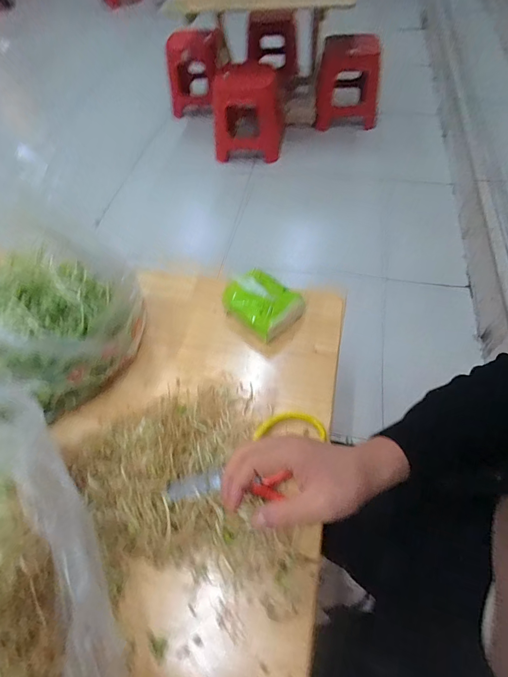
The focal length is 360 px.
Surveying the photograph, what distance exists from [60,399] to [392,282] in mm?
1111

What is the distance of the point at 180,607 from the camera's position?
37.8cm

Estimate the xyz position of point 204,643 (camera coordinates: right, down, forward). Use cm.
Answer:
(-4.9, 30.4, 36.1)

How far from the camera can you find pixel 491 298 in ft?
3.928

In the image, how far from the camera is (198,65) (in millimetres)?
1877

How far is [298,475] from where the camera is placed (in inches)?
12.26

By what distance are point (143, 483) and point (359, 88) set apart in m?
2.480

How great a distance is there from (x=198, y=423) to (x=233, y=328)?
0.163m

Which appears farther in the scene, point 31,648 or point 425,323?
point 425,323

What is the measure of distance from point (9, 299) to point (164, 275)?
248 millimetres

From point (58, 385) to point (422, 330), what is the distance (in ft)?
3.854

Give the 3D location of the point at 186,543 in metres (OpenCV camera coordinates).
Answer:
(-0.074, 0.225, 0.398)

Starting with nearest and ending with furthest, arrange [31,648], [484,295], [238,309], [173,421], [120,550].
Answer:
[31,648]
[120,550]
[173,421]
[238,309]
[484,295]

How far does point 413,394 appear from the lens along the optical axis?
1.334 metres

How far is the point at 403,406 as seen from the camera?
1.333 metres

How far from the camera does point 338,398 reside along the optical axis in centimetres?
132.4

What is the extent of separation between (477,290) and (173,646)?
1253 mm

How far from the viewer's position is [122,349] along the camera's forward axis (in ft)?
1.481

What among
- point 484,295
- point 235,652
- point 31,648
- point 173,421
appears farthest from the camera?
point 484,295

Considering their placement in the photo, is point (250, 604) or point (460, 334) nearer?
point (250, 604)

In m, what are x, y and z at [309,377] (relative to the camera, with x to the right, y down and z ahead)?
(0.079, 0.055, 0.512)

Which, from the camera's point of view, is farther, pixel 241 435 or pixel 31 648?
pixel 241 435

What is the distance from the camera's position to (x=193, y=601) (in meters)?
0.380
